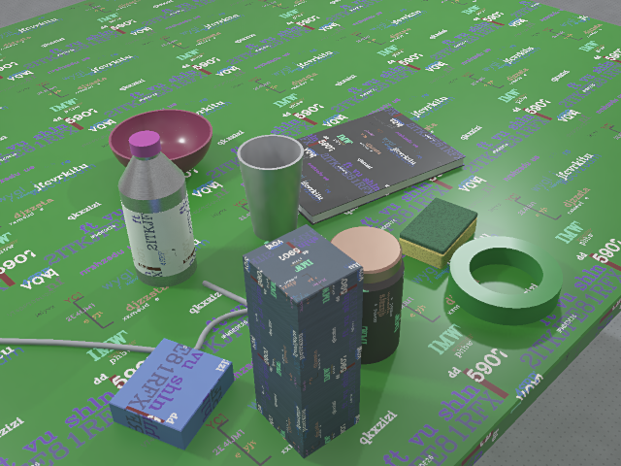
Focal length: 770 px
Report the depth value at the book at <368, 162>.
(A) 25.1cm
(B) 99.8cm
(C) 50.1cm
B
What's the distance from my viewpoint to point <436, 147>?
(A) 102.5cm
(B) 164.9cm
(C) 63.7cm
A
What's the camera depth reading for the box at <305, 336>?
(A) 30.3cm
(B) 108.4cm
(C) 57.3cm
C
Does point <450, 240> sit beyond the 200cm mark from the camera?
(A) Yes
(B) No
B
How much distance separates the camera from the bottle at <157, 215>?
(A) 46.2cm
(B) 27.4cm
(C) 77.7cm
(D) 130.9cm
C
